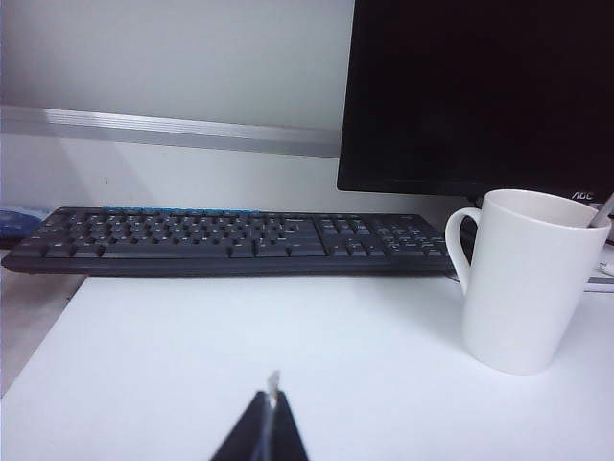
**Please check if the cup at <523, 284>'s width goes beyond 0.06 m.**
yes

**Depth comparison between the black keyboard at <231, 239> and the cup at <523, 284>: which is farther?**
the black keyboard

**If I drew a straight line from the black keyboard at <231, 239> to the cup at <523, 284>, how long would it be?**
27.1 cm

